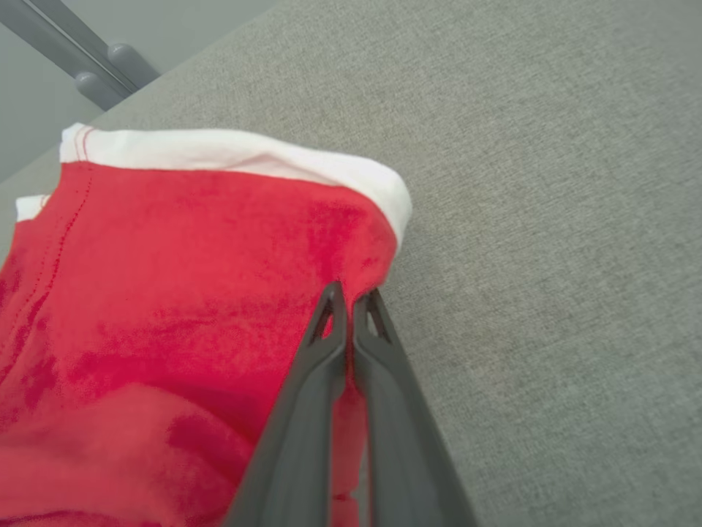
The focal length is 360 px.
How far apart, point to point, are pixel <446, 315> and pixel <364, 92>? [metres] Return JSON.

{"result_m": 0.120}

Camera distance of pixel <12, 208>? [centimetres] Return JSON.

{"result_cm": 24.0}

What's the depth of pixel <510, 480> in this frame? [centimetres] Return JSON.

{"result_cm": 12.2}

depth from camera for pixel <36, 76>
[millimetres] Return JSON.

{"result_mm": 462}

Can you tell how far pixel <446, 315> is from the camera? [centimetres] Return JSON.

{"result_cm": 14.3}

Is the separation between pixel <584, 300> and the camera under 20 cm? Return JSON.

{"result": true}

